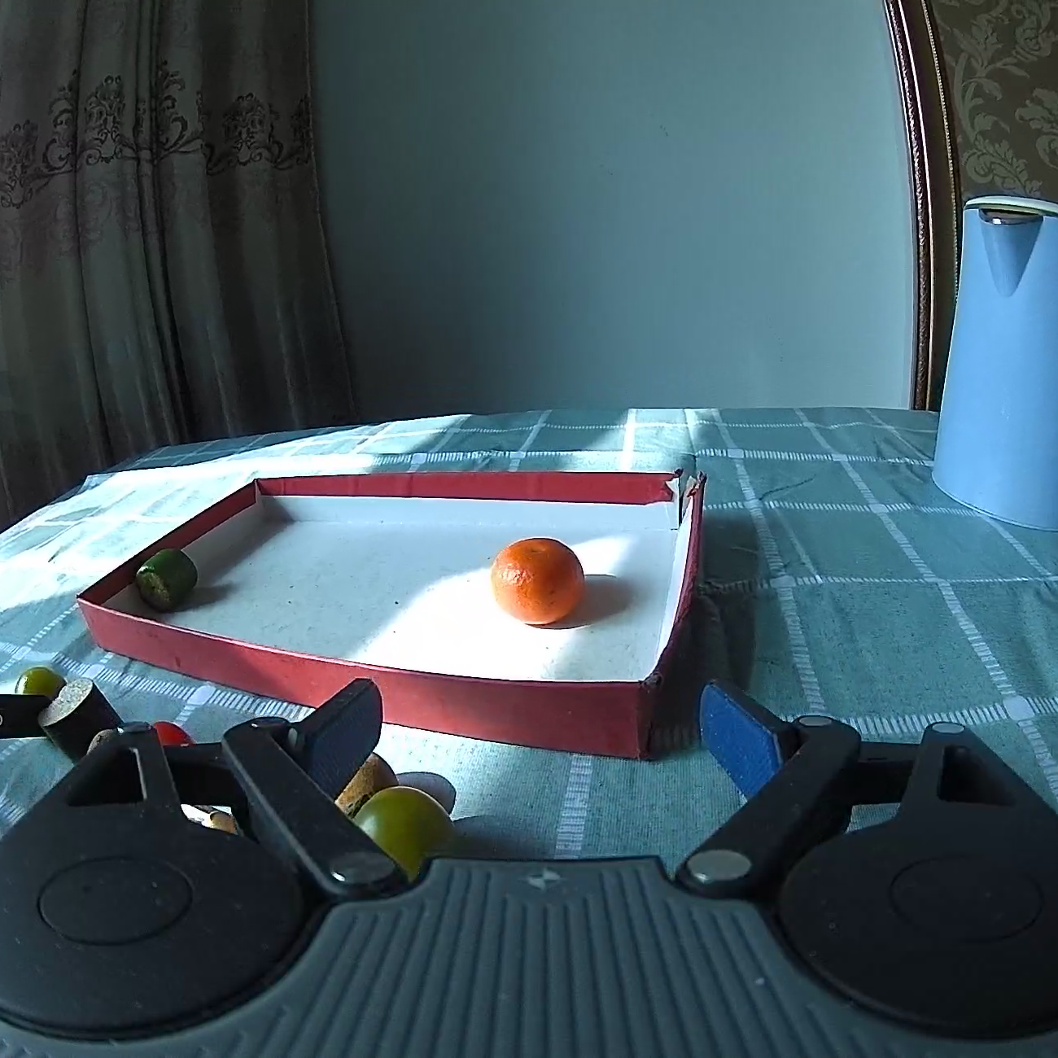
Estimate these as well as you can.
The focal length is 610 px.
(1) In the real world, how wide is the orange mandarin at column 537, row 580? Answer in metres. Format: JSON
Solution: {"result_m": 0.043}
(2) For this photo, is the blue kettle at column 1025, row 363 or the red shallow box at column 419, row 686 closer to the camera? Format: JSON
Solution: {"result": "red shallow box"}
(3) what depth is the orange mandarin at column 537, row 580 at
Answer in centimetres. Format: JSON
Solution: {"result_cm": 27.0}
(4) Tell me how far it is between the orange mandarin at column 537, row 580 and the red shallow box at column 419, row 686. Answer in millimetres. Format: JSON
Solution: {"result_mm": 81}
